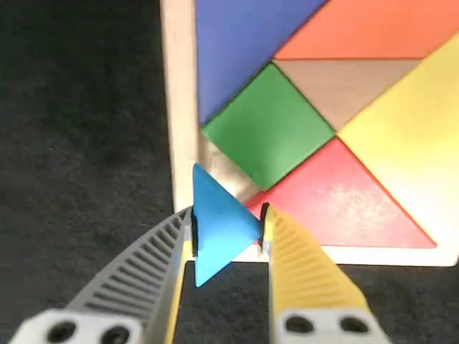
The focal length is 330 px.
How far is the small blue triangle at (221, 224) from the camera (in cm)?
11.8
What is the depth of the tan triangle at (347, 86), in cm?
11.2
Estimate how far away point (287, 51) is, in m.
0.109
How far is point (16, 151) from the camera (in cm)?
13.9
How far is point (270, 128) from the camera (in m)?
0.121
